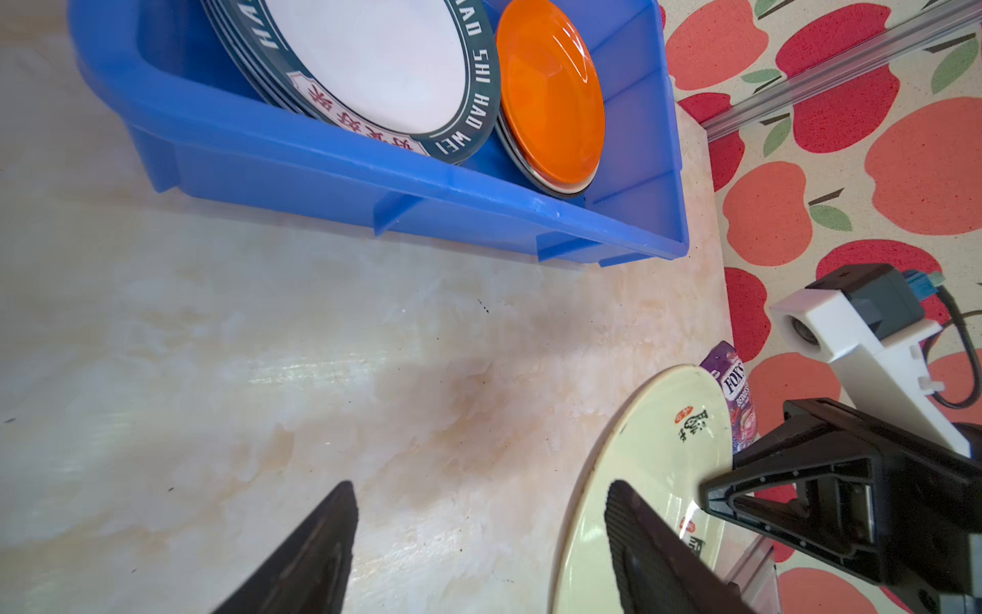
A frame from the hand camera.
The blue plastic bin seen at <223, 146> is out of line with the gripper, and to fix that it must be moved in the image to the right.
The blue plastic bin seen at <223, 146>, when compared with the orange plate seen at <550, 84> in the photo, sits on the left.
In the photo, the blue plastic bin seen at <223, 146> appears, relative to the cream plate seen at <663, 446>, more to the left.
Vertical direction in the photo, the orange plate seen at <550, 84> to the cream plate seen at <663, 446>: down.
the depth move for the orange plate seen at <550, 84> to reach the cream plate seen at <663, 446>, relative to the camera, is closer
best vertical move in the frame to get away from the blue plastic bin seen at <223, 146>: down
